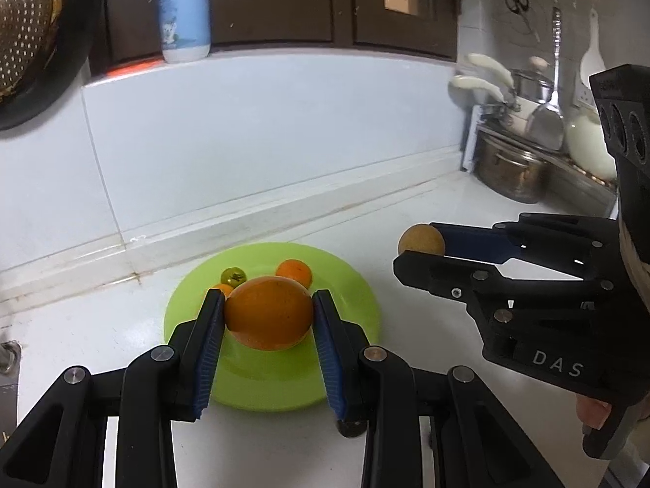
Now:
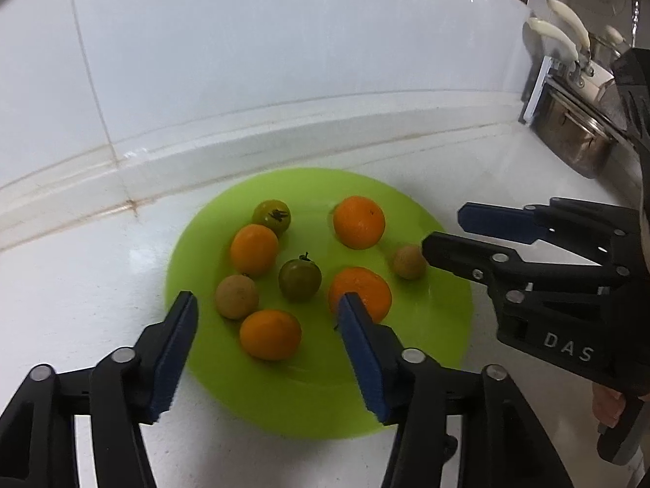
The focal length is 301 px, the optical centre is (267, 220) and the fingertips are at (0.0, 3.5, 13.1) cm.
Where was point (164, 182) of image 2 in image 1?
[158, 260]
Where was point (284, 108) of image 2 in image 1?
[240, 201]
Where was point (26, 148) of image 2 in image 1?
[57, 232]
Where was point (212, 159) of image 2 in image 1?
[191, 242]
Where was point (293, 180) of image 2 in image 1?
[249, 253]
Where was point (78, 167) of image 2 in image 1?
[95, 248]
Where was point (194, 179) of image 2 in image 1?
[179, 257]
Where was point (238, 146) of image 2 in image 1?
[209, 231]
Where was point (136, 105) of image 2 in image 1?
[136, 206]
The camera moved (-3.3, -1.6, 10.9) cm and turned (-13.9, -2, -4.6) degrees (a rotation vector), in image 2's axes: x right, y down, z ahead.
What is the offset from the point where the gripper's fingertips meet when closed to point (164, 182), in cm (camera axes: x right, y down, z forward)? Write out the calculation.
Same point in image 1: (158, 260)
Lens distortion: small
Without the rotation = (158, 260) rotated by (13.9, 2, 4.6) degrees = (170, 178)
Parallax in x = 170 - 164 = 6 px, too small to triangulate
Depth by eye ≈ 27.2 cm
Right of the camera ≈ -9.8 cm
Down from the camera ≈ -3.6 cm
From the fingertips = (right, down, depth) - fingertips = (-9.8, -3.6, 27.2) - (0.0, 3.5, 13.1) = (-9.8, -7.1, 14.1) cm
Would the fingertips close on that exact spot? no
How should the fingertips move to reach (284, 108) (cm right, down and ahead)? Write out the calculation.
Same point in image 1: (240, 201)
Lens distortion: small
Without the rotation = (240, 201) rotated by (13.9, 2, 4.6) degrees = (254, 123)
Parallax in x = 254 - 284 = -30 px
Pixels from centre = 254 - 267 = -13 px
Depth = (focal length × move right - pixels from centre × move ahead) / parallax = (301 × (-3.3) - (-13) × 10.9) / (-30) = (-993.3 - (-141.7)) / (-30) = -851.6 / (-30) = 28.4 cm
Right of the camera ≈ 1.7 cm
Down from the camera ≈ -11.1 cm
From the fingertips = (right, down, depth) - fingertips = (1.7, -11.1, 28.4) - (0.0, 3.5, 13.1) = (1.7, -14.6, 15.3) cm
Would the fingertips close on that exact spot? no
